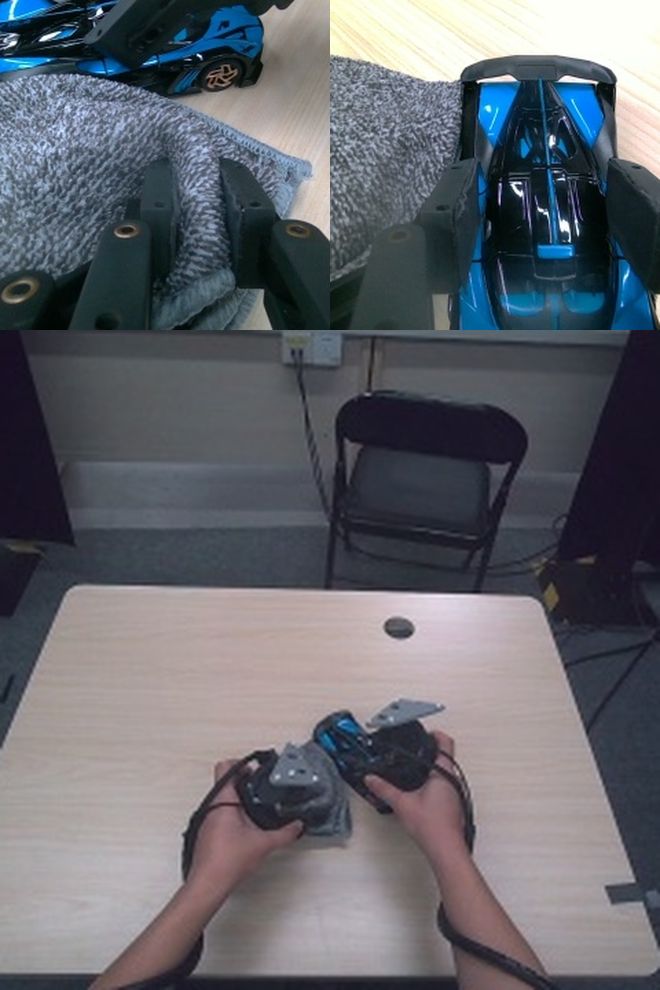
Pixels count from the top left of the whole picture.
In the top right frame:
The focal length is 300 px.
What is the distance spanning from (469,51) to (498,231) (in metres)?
0.136

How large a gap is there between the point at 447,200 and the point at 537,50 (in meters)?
0.143

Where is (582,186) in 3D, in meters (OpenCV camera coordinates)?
(0.026, 0.006, 0.089)

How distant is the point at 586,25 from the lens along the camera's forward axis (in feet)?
0.642

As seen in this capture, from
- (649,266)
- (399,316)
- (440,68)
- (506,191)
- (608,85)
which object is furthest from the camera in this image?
(440,68)

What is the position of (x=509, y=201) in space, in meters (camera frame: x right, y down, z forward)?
(0.004, 0.011, 0.088)

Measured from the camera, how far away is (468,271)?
0.077 m

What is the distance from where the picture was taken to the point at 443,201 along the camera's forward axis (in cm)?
7.2

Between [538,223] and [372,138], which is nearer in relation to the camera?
[538,223]

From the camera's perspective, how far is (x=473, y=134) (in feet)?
0.342

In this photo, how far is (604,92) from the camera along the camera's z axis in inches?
4.46

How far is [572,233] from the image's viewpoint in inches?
3.25

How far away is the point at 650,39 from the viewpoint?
187 mm

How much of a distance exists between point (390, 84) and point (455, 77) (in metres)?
0.049

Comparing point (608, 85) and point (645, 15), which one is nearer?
point (608, 85)

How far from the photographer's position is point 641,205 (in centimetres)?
7.1

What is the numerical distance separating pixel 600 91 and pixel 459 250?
0.082m

